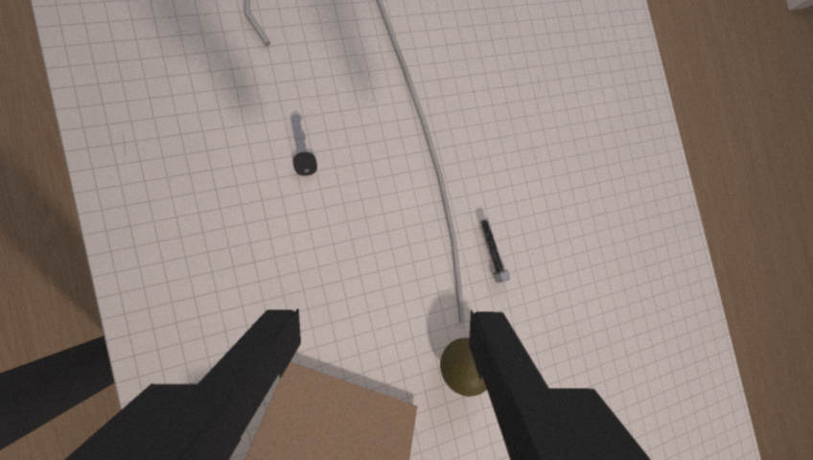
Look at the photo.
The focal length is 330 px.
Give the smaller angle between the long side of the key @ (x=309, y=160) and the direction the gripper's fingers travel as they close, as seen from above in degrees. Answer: 78°
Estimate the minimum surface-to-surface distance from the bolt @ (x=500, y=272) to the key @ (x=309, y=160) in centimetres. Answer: 14.2cm
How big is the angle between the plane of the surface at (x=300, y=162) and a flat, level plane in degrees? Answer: 1°
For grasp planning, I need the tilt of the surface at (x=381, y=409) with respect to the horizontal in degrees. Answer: 37°
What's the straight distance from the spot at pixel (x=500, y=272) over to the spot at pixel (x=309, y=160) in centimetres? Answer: 18.3cm
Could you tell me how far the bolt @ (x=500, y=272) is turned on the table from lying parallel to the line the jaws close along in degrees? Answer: 71°
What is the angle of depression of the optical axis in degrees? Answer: 78°
